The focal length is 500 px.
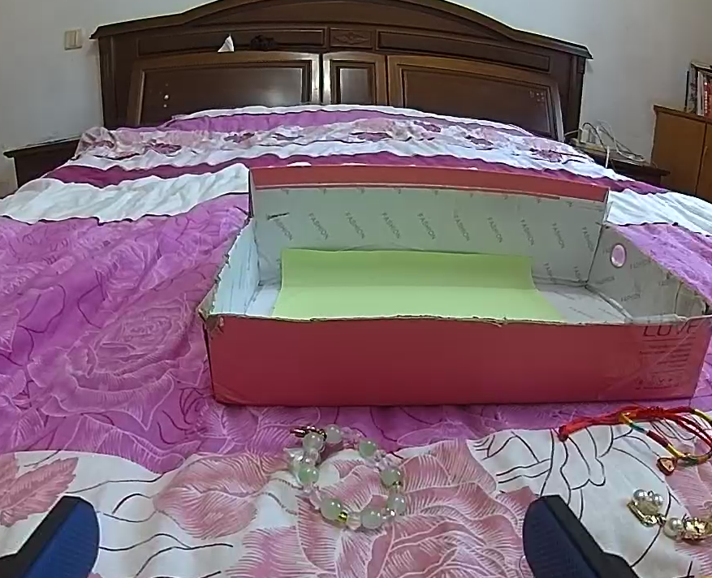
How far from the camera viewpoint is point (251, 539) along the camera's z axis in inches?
5.83

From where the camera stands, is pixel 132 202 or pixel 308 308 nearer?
pixel 308 308

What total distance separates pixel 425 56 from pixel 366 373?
190.9cm

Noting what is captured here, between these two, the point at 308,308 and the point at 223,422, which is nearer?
the point at 223,422

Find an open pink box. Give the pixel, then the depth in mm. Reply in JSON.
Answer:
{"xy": [445, 367], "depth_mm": 218}

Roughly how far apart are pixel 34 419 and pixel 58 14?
7.248 feet

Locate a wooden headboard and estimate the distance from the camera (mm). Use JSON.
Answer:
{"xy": [339, 62], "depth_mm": 1812}

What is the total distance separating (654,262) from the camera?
30.6cm

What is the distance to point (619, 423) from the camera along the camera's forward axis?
0.721 feet

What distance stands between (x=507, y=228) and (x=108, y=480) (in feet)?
1.027

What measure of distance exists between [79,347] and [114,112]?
1922 millimetres

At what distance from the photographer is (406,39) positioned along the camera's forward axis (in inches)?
72.73

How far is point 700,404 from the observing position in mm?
236

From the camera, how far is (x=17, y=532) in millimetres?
130

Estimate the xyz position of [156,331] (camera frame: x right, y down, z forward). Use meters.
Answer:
(-0.116, 0.023, 0.274)

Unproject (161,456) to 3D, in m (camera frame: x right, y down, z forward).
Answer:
(-0.080, 0.068, 0.186)

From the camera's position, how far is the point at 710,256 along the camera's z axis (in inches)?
20.99

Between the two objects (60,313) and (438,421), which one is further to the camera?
(60,313)

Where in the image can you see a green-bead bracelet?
(356,489)

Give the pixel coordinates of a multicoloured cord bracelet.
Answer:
[664,436]

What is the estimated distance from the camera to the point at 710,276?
0.448 m
